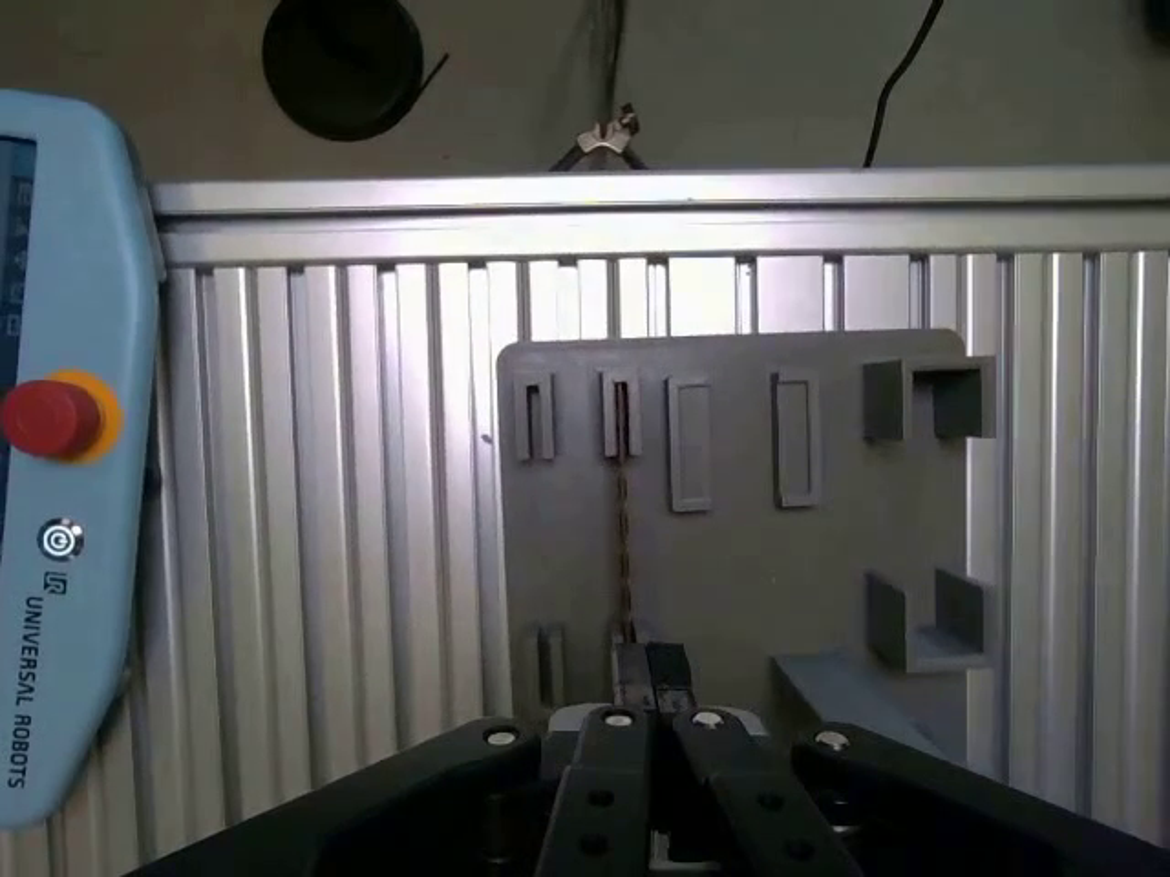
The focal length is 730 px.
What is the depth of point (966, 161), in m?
1.119
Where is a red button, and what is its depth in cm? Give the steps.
Pixel: (50, 419)
Endpoints: (51, 380), (51, 457)
Size in the image = 457 - 380 = 77 px
Actual size ≈ 2.8 cm
Distance = focal length * actual size / size in the image = 730 * 2.8 / 77 = 26.5 cm
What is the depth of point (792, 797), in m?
0.089
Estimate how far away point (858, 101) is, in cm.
111.0
